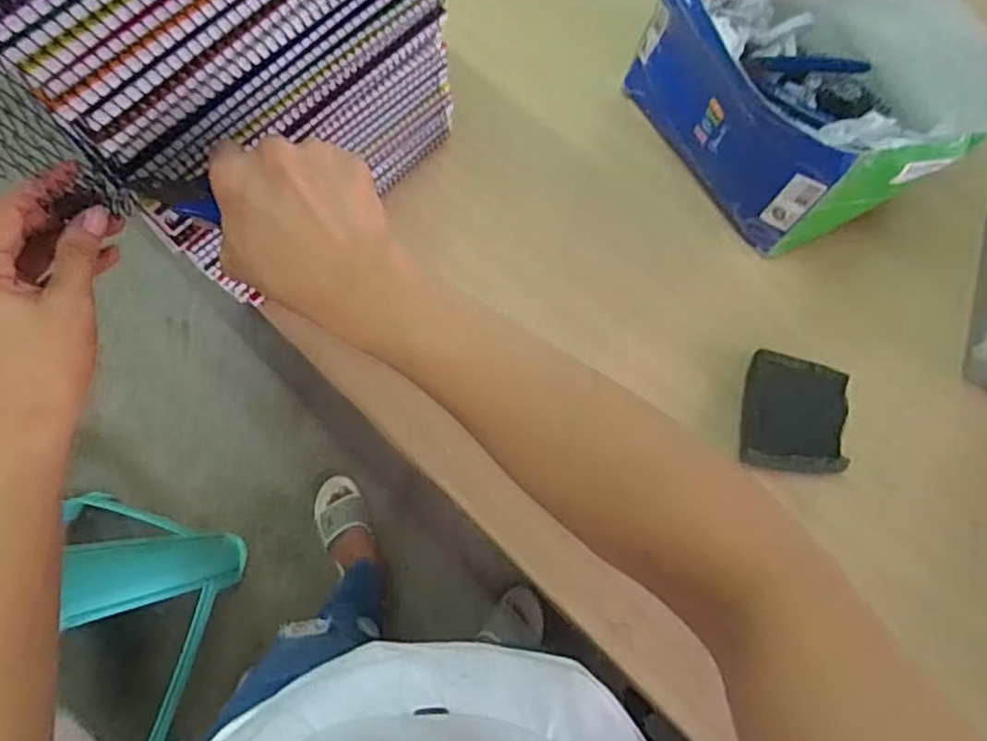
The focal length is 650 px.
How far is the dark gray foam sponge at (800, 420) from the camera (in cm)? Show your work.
Opposite edges: (792, 356), (792, 473)
Actual size ≈ 8.9 cm
Apparent size = 473 - 356 = 117 px
Distance = focal length * actual size / apparent size = 650 * 8.9 / 117 = 49.4 cm
